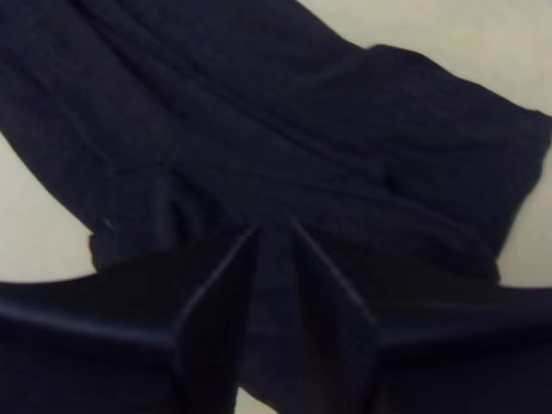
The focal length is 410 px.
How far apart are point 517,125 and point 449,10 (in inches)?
3.79

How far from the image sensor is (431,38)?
244 mm

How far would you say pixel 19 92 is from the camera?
0.772 ft

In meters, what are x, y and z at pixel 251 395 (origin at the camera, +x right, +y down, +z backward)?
(-0.015, 0.120, -0.236)

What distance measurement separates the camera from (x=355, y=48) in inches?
9.16

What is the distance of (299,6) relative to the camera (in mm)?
239

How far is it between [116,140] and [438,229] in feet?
0.67

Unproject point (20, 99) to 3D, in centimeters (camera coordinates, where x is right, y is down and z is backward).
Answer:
(-17.9, -6.7, -23.6)

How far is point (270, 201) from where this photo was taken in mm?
236

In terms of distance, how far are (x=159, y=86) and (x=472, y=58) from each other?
212 millimetres

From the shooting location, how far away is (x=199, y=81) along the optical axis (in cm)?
23.3

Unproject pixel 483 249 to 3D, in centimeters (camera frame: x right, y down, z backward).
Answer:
(12.9, 3.2, -23.2)

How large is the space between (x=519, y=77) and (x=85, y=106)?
30.2cm

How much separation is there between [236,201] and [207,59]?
3.44 inches

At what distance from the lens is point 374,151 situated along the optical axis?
23.2 centimetres

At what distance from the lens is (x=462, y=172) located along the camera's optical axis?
0.23m

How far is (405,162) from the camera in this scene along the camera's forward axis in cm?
23.3

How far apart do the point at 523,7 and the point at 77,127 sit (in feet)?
1.12
